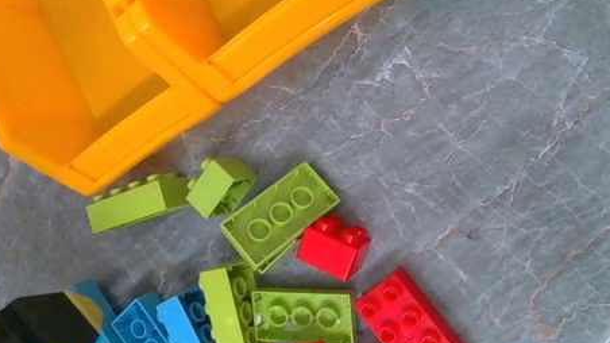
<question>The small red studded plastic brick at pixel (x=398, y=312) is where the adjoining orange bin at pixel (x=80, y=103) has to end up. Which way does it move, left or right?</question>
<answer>right</answer>
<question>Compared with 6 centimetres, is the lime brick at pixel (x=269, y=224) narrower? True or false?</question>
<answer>true</answer>
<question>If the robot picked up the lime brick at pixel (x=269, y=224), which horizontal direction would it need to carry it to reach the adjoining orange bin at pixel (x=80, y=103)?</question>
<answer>left</answer>
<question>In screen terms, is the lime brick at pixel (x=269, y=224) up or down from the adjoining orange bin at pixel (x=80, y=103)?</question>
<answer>down</answer>
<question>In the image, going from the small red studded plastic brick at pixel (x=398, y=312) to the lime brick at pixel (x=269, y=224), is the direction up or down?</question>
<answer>up</answer>
